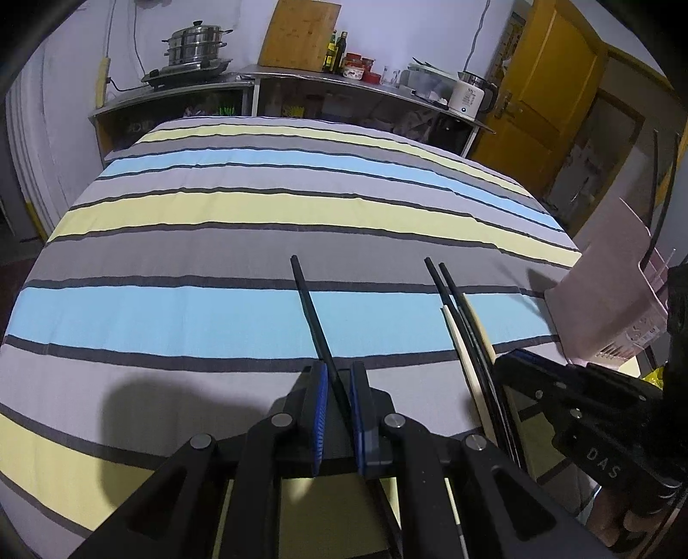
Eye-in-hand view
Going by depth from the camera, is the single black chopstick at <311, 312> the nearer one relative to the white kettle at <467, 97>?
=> yes
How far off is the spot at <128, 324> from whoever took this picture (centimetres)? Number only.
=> 11.3
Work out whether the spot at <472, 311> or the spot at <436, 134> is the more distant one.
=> spot at <436, 134>
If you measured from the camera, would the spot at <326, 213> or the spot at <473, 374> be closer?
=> spot at <473, 374>
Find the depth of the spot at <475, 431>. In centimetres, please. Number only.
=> 12.3
